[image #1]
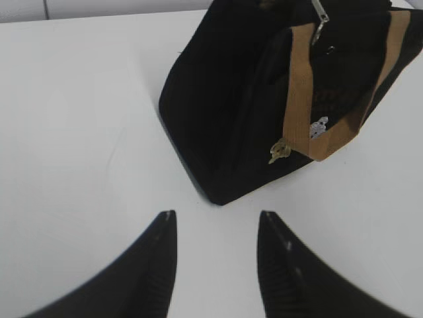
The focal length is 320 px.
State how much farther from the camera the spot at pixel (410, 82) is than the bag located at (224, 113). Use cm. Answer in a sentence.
The additional distance from the camera to the spot at pixel (410, 82), beyond the bag located at (224, 113), is 24.0 centimeters.

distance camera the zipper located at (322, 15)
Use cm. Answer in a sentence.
The distance from the camera to the zipper located at (322, 15) is 25.6 centimeters.

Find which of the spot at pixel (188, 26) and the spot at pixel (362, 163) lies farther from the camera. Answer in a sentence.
Depth comparison of the spot at pixel (188, 26) and the spot at pixel (362, 163): the farther is the spot at pixel (188, 26).

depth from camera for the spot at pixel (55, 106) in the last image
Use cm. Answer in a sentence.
The z-distance from the camera to the spot at pixel (55, 106) in the last image is 39.4 centimeters.

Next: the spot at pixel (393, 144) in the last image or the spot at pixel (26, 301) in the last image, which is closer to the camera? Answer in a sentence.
Between the spot at pixel (393, 144) in the last image and the spot at pixel (26, 301) in the last image, the lens is nearest to the spot at pixel (26, 301) in the last image.

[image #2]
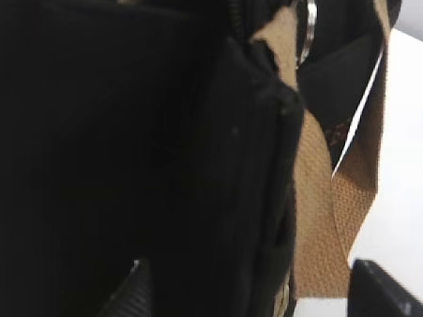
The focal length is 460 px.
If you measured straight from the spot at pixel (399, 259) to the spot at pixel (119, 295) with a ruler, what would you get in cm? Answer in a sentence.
The vector from the spot at pixel (399, 259) to the spot at pixel (119, 295) has a length of 28.1 centimeters.

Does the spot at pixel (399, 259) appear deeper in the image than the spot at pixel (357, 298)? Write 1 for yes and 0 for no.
1

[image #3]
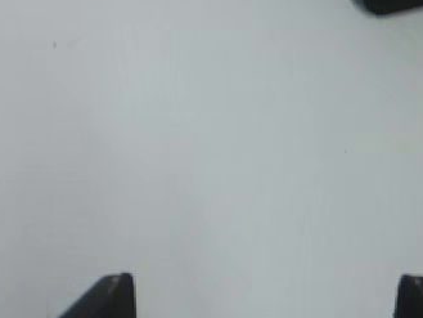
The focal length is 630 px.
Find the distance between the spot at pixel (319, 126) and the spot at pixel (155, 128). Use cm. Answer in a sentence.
The distance of the spot at pixel (319, 126) from the spot at pixel (155, 128) is about 10.7 centimeters.

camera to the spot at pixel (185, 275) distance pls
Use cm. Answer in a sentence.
The distance from the camera to the spot at pixel (185, 275) is 36.2 centimeters.

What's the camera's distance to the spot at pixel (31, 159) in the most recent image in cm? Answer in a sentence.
The spot at pixel (31, 159) in the most recent image is at a depth of 40.0 centimeters.

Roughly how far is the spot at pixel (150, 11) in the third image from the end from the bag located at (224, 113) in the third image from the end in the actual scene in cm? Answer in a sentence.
Between the spot at pixel (150, 11) in the third image from the end and the bag located at (224, 113) in the third image from the end, the distance is 30.4 centimeters.

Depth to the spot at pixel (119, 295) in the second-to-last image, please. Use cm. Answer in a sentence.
The range from the camera to the spot at pixel (119, 295) in the second-to-last image is 9.7 centimeters.

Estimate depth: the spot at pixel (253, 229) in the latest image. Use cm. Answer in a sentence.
From where the picture was taken, the spot at pixel (253, 229) in the latest image is about 37.6 centimeters away.

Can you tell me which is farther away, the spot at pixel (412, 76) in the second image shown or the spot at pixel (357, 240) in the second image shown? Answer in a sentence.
Between the spot at pixel (412, 76) in the second image shown and the spot at pixel (357, 240) in the second image shown, the object deeper in the scene is the spot at pixel (412, 76) in the second image shown.

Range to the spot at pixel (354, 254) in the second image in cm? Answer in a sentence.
The z-distance from the camera to the spot at pixel (354, 254) in the second image is 32.0 centimeters.

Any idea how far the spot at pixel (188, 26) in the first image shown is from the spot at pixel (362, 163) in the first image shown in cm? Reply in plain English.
Straight-line distance, the spot at pixel (188, 26) in the first image shown to the spot at pixel (362, 163) in the first image shown: 33.7 centimeters.

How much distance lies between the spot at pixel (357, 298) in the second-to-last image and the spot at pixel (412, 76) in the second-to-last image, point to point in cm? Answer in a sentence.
Measured in 3D, the distance from the spot at pixel (357, 298) in the second-to-last image to the spot at pixel (412, 76) in the second-to-last image is 51.4 centimeters.

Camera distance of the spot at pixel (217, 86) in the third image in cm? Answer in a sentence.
The distance between the lens and the spot at pixel (217, 86) in the third image is 42.8 centimeters.

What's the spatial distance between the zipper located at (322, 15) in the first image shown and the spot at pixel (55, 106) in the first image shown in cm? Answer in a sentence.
In the real scene, the zipper located at (322, 15) in the first image shown and the spot at pixel (55, 106) in the first image shown are separated by 31.1 centimeters, point to point.

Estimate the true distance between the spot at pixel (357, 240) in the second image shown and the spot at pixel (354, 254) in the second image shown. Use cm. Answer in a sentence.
The distance of the spot at pixel (357, 240) in the second image shown from the spot at pixel (354, 254) in the second image shown is about 1.5 centimeters.

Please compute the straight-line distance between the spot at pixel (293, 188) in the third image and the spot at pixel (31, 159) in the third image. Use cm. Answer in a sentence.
Measured in 3D, the distance from the spot at pixel (293, 188) in the third image to the spot at pixel (31, 159) in the third image is 16.3 centimeters.

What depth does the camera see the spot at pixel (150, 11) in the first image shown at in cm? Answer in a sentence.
Looking through the camera, the spot at pixel (150, 11) in the first image shown is about 54.3 centimeters away.

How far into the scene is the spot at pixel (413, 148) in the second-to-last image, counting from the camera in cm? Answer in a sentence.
From where the picture was taken, the spot at pixel (413, 148) in the second-to-last image is about 43.7 centimeters away.

